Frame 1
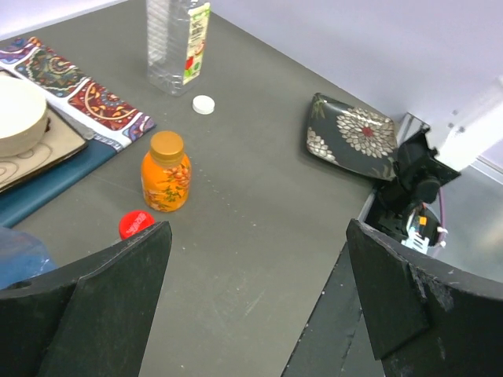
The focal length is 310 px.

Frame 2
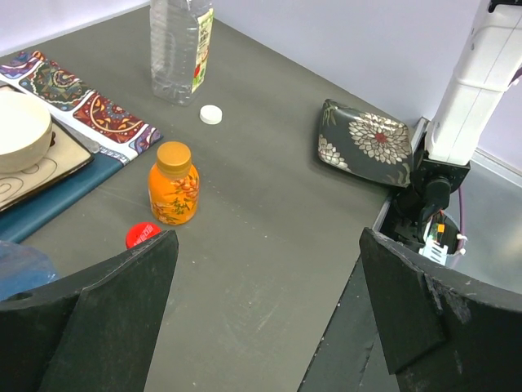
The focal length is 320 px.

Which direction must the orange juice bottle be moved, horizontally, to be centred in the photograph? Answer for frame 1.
Right.

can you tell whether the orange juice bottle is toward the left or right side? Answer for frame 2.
Left.

